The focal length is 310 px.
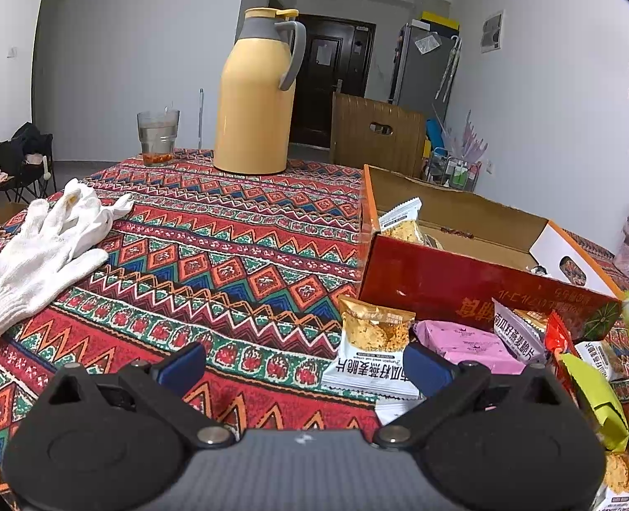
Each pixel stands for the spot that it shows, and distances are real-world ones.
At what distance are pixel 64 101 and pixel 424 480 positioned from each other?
13.268 feet

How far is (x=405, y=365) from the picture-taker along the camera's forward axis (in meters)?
0.133

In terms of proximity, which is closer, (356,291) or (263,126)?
(356,291)

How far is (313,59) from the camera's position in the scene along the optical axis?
4.008 m

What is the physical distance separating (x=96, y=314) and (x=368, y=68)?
485.7 centimetres

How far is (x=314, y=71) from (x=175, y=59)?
2.505 metres

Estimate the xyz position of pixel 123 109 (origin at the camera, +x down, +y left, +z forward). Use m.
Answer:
(-1.490, 1.884, 2.411)

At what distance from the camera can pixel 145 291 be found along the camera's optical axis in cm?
22.8

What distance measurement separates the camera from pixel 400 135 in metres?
1.115

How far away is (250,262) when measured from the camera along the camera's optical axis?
0.937 feet

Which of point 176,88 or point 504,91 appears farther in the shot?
point 176,88

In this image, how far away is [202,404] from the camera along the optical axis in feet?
0.500

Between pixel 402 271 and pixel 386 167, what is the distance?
100.8cm

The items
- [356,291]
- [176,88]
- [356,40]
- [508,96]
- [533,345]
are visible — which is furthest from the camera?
[356,40]

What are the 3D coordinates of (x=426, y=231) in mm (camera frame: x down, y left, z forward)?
(-36, -161, 427)

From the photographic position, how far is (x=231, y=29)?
6.736ft

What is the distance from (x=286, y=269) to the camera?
290 millimetres

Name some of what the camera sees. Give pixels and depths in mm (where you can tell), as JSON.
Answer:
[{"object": "white cracker packet", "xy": [372, 347], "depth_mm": 198}, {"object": "pink packet", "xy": [468, 344], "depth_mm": 186}, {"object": "glass", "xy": [157, 134]}, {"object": "yellow thermos jug", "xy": [258, 95], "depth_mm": 459}]
